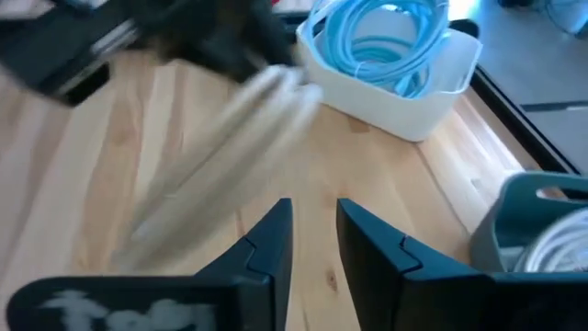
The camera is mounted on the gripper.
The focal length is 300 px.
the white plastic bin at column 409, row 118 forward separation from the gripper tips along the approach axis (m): 0.233
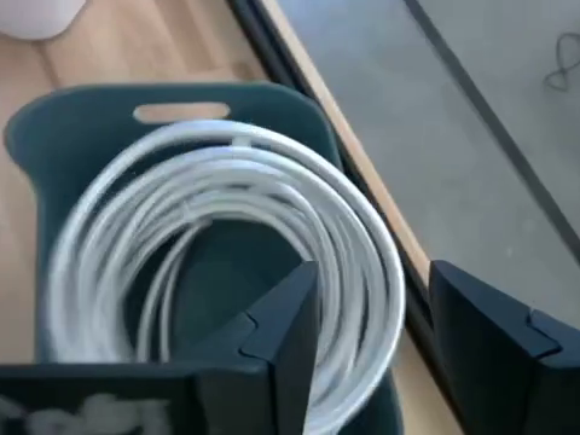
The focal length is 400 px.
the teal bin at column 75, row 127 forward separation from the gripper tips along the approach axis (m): 0.092
